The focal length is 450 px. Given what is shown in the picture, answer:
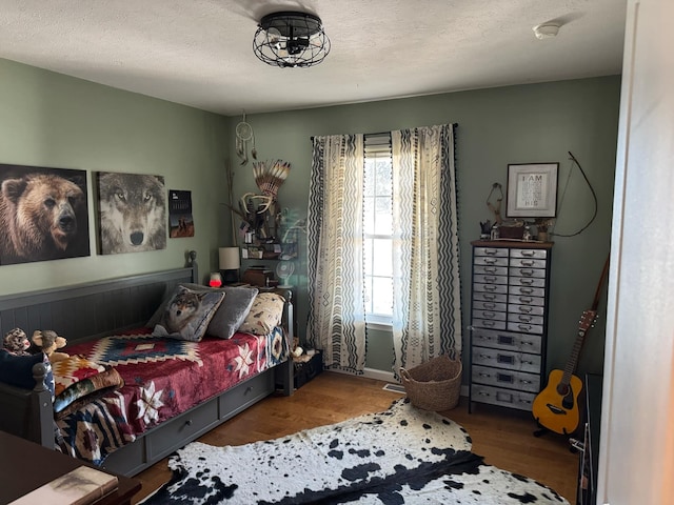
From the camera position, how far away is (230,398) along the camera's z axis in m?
3.34

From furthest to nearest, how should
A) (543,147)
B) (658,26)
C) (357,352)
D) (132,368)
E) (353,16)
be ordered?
(357,352) → (543,147) → (132,368) → (353,16) → (658,26)

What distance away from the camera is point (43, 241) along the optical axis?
3.06 m

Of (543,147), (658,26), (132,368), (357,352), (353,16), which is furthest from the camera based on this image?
(357,352)

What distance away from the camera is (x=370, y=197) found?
4105 millimetres

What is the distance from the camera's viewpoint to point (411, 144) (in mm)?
3811

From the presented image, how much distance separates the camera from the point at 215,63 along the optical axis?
2930mm

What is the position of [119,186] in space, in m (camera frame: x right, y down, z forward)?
(-1.71, -0.52, 3.57)

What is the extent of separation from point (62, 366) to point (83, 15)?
70.9 inches

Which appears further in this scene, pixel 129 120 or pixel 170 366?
pixel 129 120

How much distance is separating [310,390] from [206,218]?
6.37 ft

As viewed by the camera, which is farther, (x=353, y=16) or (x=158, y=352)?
(x=158, y=352)

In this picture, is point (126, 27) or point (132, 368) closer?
point (126, 27)

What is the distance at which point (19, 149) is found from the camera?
293 cm

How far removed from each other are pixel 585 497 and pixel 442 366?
185 centimetres

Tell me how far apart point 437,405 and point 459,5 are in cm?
268

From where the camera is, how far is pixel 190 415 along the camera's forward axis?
2990mm

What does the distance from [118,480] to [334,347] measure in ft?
10.9

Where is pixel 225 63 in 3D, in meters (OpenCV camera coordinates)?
(-0.72, -1.22, 2.93)

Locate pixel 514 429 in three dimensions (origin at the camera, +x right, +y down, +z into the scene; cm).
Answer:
(127, 127, 323)

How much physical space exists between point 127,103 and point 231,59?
129 centimetres

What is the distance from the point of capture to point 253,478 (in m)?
2.62

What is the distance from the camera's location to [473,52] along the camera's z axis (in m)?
2.71
